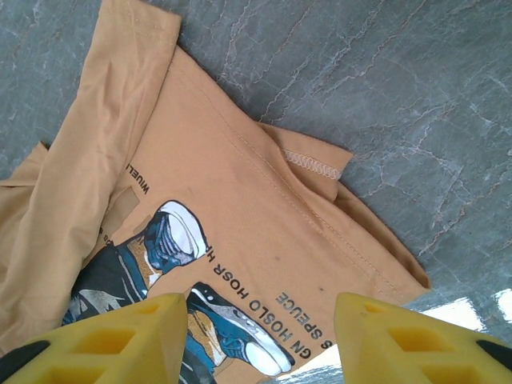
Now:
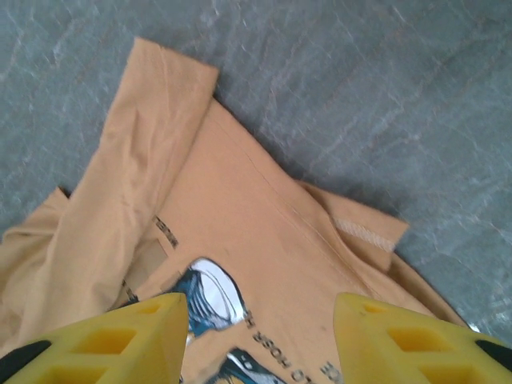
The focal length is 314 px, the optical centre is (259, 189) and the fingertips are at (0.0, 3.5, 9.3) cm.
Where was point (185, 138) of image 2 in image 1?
[152, 85]
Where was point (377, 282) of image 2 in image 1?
[325, 211]
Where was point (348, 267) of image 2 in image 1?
[297, 197]
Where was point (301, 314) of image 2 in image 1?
[256, 246]
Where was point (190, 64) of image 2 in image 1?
[155, 13]
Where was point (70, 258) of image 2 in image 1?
[51, 207]
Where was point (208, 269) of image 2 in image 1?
[175, 210]
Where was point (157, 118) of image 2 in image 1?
[127, 67]
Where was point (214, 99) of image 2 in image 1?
[178, 47]
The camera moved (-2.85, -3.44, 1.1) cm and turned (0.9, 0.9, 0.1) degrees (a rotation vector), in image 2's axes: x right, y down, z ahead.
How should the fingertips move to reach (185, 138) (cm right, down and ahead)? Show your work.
In image 1: (152, 85)
Lens distortion: small
With the camera's turn undone = (152, 85) rotated by (-0.9, -0.9, -0.1) degrees = (147, 90)
Disparity in y = 90 - 138 = -48 px
Pixels from centre = 90 - 189 = -99 px
Depth = (focal length * move down - pixels from centre * move ahead) / disparity = (314 * (-3.44) - (-99) * 1.1) / (-48) = (-1080.16 - (-108.9)) / (-48) = -971.26 / (-48) = 20.2 cm
Right of the camera = (x - centre x) * depth / focal length = (185 - 259) * 20.2 / 314 = -4.8 cm
Down from the camera = (y - centre y) * depth / focal length = (138 - 189) * 20.2 / 314 = -3.3 cm
From the fingertips = (right, down, depth) - fingertips = (-4.8, -3.3, 20.2) - (0.0, 3.5, 9.3) = (-4.8, -6.8, 10.9) cm
If I closed now, would that point be between the fingertips? no
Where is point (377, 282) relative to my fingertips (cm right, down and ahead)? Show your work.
In image 1: (325, 211)
Lens distortion: small
With the camera's turn undone = (325, 211) rotated by (-0.9, -0.9, -0.1) degrees = (320, 216)
Disparity in y = 216 - 282 = -66 px
Pixels from centre = 216 - 189 = 27 px
Depth = (focal length * move down - pixels from centre * move ahead) / disparity = (314 * (-3.44) - 27 * 1.1) / (-66) = (-1080.16 - 29.7) / (-66) = -1109.86 / (-66) = 16.8 cm
Right of the camera = (x - centre x) * depth / focal length = (377 - 259) * 16.8 / 314 = 6.3 cm
Down from the camera = (y - centre y) * depth / focal length = (282 - 189) * 16.8 / 314 = 5.0 cm
From the fingertips = (right, down, depth) - fingertips = (6.3, 5.0, 16.8) - (0.0, 3.5, 9.3) = (6.3, 1.5, 7.5) cm
If I closed now, would that point be between the fingertips? no
